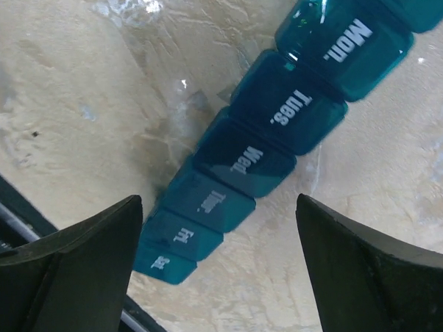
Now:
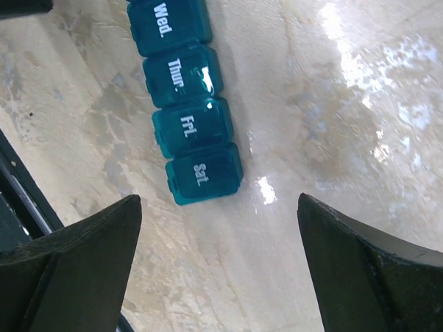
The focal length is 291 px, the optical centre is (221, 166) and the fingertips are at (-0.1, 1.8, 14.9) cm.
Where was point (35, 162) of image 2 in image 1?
[42, 192]
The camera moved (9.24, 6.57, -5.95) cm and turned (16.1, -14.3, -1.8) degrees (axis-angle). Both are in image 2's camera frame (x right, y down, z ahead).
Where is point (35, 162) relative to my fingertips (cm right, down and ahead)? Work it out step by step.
In image 1: (42, 192)
Lens distortion: small
With the camera's turn undone = (42, 192) rotated by (-16.1, 14.3, 1.8) degrees = (121, 267)
Shift in y = 267 - 162 = 105 px
Pixels from centre = 267 - 166 = 101 px
Depth = (focal length * move down - pixels from centre * move ahead) / shift = (291 * 6.57 - 101 * (-5.95)) / 105 = (1911.87 - (-600.95)) / 105 = 2512.82 / 105 = 23.9 cm
Right of the camera ~ -15.5 cm
Down from the camera ~ -0.3 cm
From the fingertips = (right, down, depth) - fingertips = (-15.5, -0.3, 23.9) - (-0.1, 1.8, 14.9) = (-15.4, -2.1, 9.0) cm
Between the fingers? no
